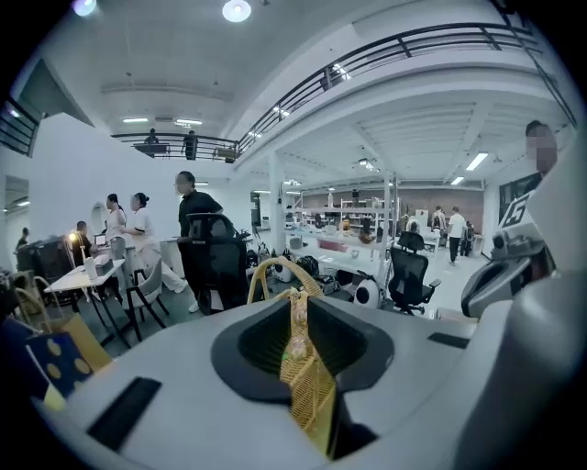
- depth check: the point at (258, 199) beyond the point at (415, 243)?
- Yes.
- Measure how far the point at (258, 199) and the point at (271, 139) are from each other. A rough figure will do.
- 4.1 metres.
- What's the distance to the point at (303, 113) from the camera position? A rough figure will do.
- 1.8 metres.
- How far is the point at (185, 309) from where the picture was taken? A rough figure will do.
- 1.4 metres.
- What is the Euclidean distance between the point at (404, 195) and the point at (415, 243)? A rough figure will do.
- 5.8 metres.
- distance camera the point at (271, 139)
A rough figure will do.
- 2.6 metres.
